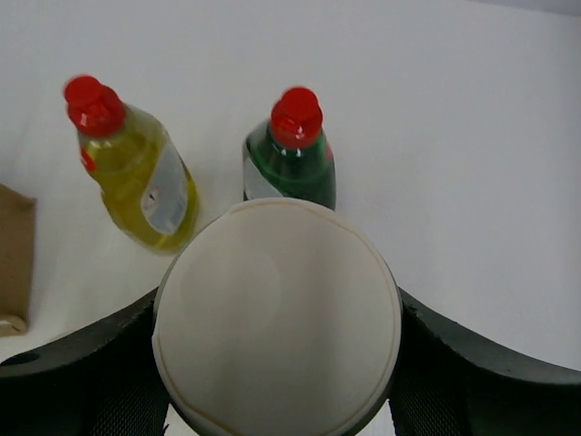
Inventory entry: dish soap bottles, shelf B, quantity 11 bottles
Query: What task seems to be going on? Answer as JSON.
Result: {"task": "holding a round white object in a gripper above a pale surface"}
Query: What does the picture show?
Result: A black gripper holds a round off-white object over a pale surface, with a yellow bottle and a green bottle, both red-capped, standing nearby.
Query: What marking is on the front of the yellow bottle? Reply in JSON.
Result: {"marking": "a pale label"}
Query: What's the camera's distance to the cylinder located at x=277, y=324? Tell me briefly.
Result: It's 7.7 centimetres away.
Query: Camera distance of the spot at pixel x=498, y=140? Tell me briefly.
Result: 45.3 centimetres.
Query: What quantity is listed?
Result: 11 bottles
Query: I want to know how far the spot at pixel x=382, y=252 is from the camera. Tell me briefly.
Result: 40.2 centimetres.
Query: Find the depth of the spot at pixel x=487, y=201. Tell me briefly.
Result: About 42.7 centimetres from the camera.
